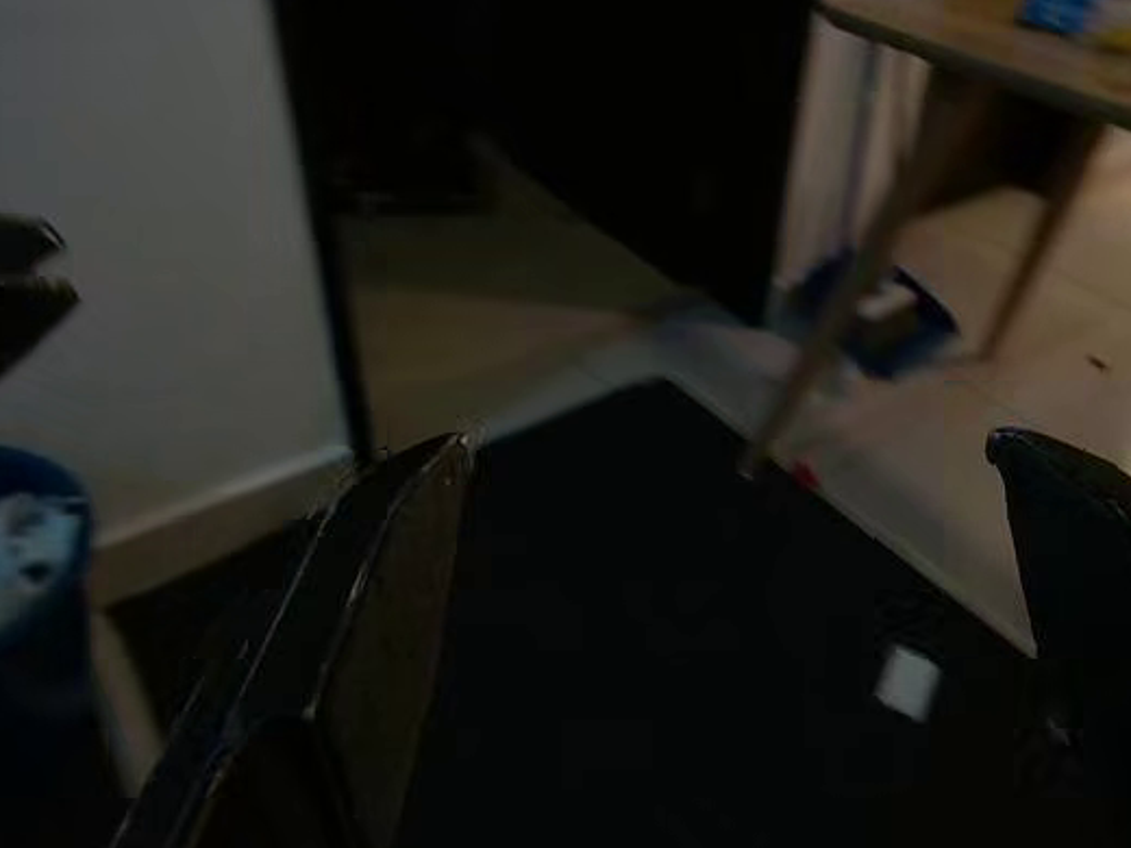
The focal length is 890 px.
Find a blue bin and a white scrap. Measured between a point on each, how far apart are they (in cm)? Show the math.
Blue bin: pixel (25, 575), depth: about 80.5 cm
White scrap: pixel (908, 679), depth: about 105.1 cm
Offset across the image: about 89.5 cm
Depth offset = 105.1 - 80.5 = 24.6 cm
Straight-line distance = sqrt(offset across the image^2 + depth offset^2) = sqrt(89.5^2 + 24.6^2) = 92.8 cm
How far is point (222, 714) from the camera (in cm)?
6.5
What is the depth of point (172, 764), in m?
0.064
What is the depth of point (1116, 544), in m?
0.082
